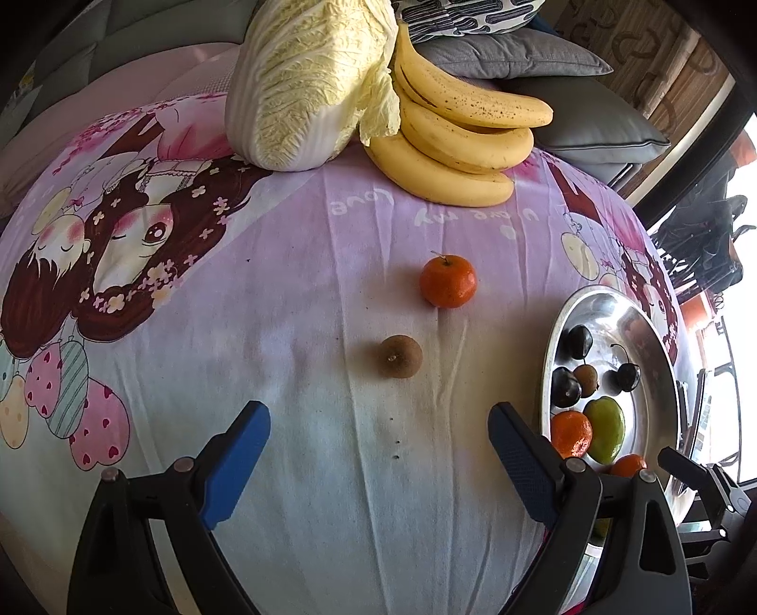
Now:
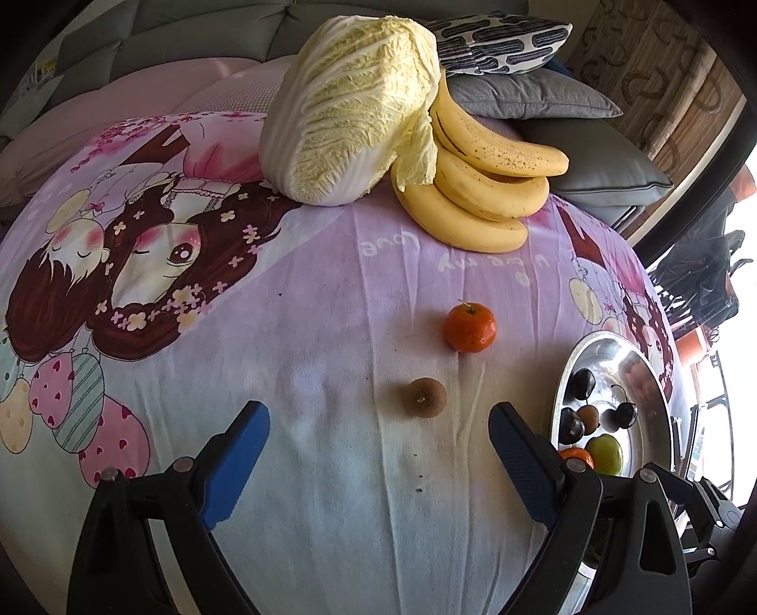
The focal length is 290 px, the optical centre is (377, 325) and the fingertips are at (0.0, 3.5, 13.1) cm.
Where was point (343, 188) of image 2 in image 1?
[309, 150]
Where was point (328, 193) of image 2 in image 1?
[294, 156]
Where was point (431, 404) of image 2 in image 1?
[403, 362]
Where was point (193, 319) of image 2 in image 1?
[165, 293]
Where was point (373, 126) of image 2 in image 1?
[328, 83]
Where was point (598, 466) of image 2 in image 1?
[597, 432]
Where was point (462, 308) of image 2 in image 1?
[437, 260]
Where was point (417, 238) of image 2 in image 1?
[391, 194]
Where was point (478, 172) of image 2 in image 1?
[452, 123]
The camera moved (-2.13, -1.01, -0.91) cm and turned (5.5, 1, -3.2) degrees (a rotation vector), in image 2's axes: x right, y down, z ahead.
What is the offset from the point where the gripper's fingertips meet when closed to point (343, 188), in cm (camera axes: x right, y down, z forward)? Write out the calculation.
In image 1: (309, 150)
Lens distortion: too large to triangulate
Estimated depth ≈ 20.3 cm
Right of the camera ≈ -2.6 cm
Down from the camera ≈ -10.4 cm
From the fingertips = (right, down, depth) − fingertips = (-2.6, -10.4, 20.3) − (0.0, 3.5, 13.1) = (-2.6, -13.9, 7.2) cm
Would closing now pinch that exact spot? no
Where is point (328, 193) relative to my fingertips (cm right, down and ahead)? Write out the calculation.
In image 1: (294, 156)
Lens distortion: too large to triangulate
Estimated depth ≈ 20.7 cm
Right of the camera ≈ -3.8 cm
Down from the camera ≈ -10.3 cm
From the fingertips = (right, down, depth) − fingertips = (-3.8, -10.3, 20.7) − (0.0, 3.5, 13.1) = (-3.8, -13.8, 7.6) cm
Would closing now pinch that exact spot? no
